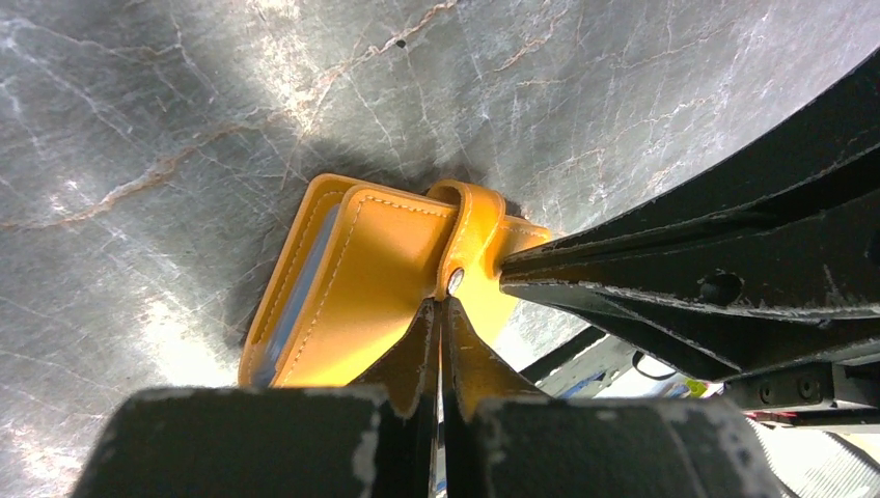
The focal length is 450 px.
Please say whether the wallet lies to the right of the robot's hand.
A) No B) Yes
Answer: A) No
